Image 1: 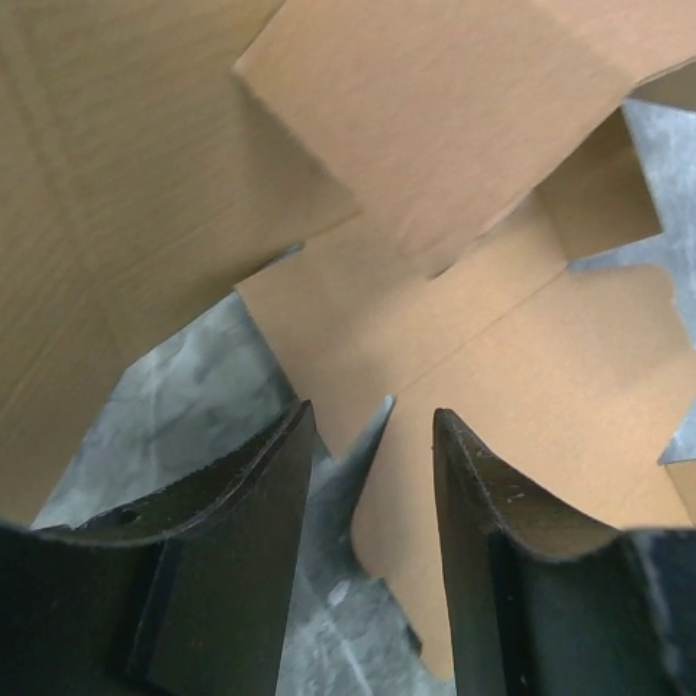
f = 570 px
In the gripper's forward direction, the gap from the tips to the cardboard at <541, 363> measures sixty-one millimetres.
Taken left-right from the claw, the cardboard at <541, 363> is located sixty-four millimetres right.
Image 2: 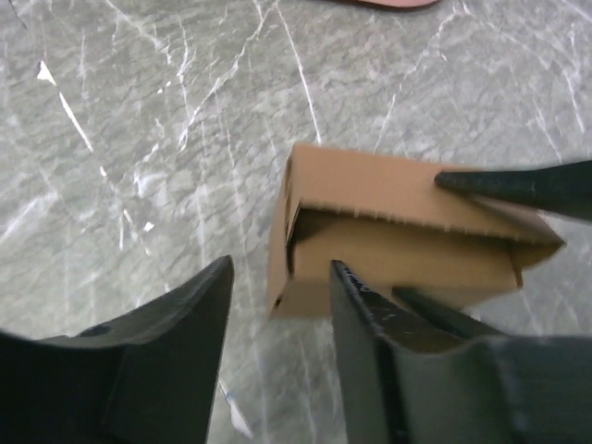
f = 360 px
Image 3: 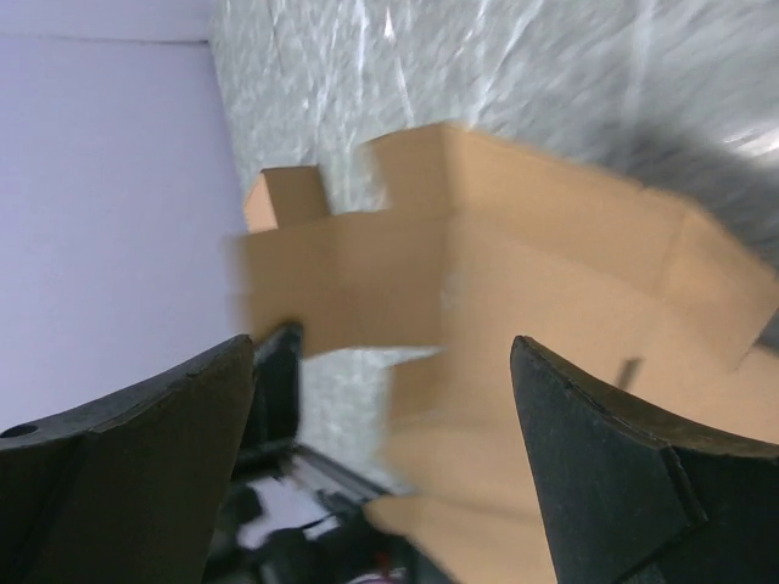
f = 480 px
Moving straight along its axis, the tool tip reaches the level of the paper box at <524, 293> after ninety-five millimetres.
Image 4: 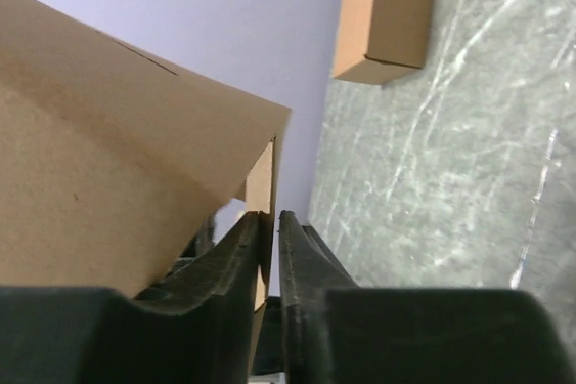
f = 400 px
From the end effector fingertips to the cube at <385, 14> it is three hundred five millimetres.
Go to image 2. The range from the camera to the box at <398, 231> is one hundred seventy millimetres.
